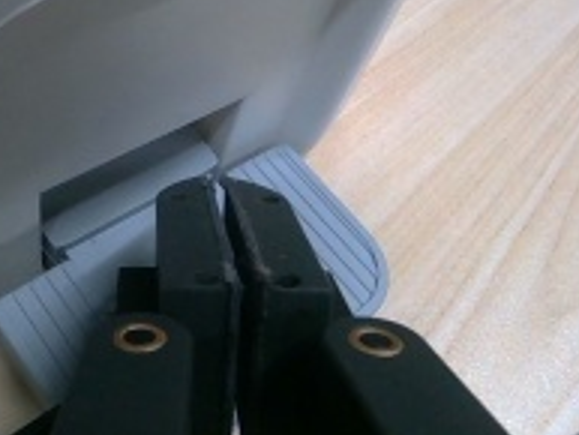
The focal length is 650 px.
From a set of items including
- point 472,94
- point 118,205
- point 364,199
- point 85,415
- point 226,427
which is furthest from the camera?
point 472,94

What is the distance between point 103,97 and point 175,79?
0.53 inches

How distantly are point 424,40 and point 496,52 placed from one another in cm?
2.1

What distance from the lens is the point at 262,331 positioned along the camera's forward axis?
0.07 metres

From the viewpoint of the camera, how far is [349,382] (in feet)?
0.22

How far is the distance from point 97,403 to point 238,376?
0.03 metres

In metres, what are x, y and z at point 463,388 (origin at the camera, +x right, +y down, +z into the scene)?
(0.016, 0.016, 0.067)

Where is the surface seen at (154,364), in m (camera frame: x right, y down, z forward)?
(-0.014, 0.015, 0.065)

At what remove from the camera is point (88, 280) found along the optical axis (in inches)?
3.57

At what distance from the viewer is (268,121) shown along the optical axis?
4.48 inches

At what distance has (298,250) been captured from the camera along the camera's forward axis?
0.08 metres

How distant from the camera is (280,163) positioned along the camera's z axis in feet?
0.40

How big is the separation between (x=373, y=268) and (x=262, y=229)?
0.03 m

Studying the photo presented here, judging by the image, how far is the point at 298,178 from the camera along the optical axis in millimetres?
120

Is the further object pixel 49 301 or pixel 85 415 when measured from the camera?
pixel 49 301

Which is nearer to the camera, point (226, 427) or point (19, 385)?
point (226, 427)

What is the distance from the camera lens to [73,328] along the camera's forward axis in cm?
8.5

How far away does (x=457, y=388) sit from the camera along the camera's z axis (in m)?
0.07

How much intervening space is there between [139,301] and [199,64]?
3.3 cm

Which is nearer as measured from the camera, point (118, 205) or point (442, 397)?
point (442, 397)

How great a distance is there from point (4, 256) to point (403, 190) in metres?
0.10

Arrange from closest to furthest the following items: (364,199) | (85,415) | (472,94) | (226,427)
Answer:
(85,415) → (226,427) → (364,199) → (472,94)

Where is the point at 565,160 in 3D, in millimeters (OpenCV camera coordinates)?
(67, -15, 178)
